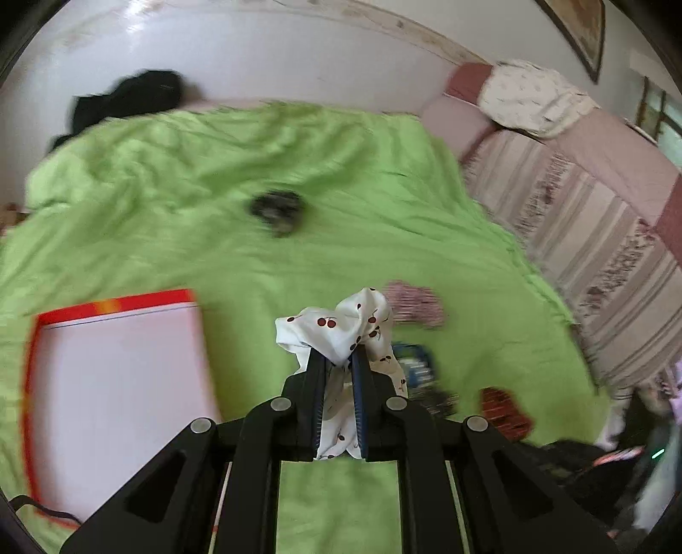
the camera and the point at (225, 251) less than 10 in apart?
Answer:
No.
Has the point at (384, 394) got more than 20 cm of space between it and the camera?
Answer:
No.
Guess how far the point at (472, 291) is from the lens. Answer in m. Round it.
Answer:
0.43 m.
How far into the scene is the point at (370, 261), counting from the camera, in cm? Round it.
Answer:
43 cm.
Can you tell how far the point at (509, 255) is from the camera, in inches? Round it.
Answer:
21 in.
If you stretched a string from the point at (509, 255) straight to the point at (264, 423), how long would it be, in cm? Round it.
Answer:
64 cm.
